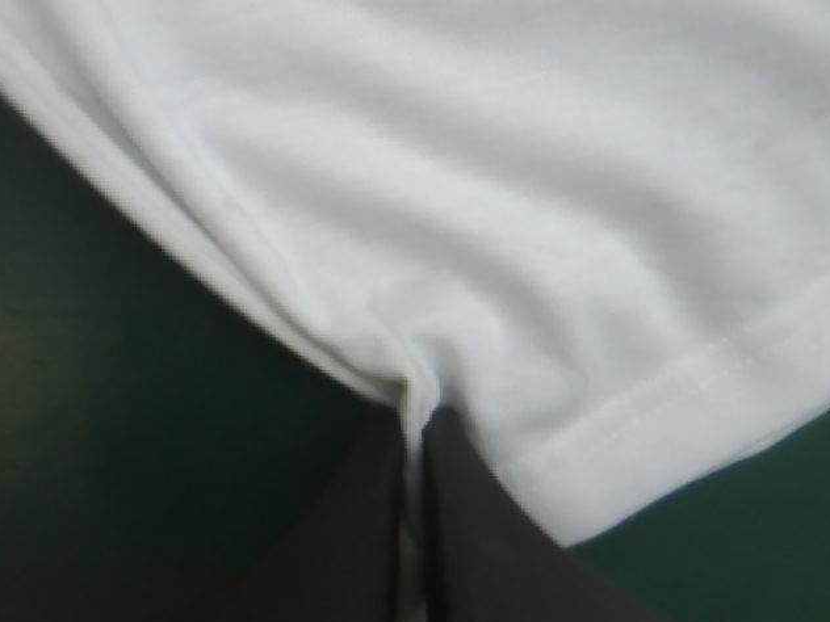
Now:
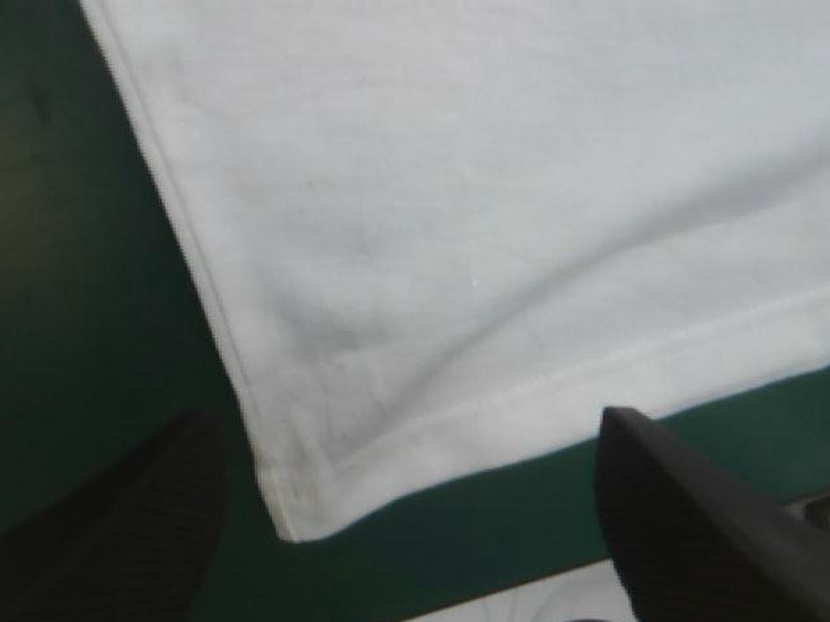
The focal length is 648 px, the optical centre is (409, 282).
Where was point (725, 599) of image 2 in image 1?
on the gripper
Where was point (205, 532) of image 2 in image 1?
on the gripper
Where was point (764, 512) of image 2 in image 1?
on the gripper
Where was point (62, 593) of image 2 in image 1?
on the gripper
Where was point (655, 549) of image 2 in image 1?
on the gripper
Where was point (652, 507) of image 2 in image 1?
on the gripper
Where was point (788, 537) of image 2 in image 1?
on the gripper
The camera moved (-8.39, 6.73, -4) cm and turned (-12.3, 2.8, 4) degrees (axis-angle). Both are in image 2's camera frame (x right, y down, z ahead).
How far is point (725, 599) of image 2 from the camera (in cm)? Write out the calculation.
In image 1: it moves with the camera, so can't triangulate
Estimated depth ≈ 7.6 cm
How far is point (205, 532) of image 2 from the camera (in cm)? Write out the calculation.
In image 1: it moves with the camera, so can't triangulate
Estimated depth ≈ 10.9 cm
